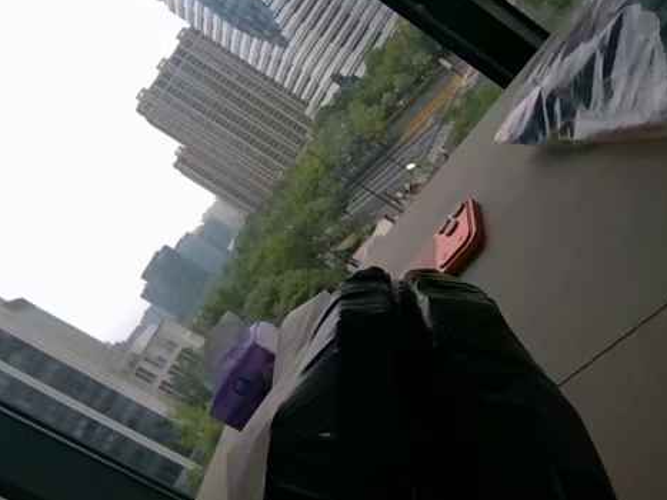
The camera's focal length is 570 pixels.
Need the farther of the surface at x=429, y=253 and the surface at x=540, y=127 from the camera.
The surface at x=429, y=253
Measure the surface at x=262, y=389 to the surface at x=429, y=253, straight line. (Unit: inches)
~12 in
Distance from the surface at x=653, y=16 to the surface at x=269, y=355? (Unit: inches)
~20 in
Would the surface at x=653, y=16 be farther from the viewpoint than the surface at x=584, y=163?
Nope
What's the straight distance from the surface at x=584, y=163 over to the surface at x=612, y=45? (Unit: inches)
~3 in
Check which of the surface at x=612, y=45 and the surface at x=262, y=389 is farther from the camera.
The surface at x=262, y=389
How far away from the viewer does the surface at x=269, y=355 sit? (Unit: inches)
~25 in
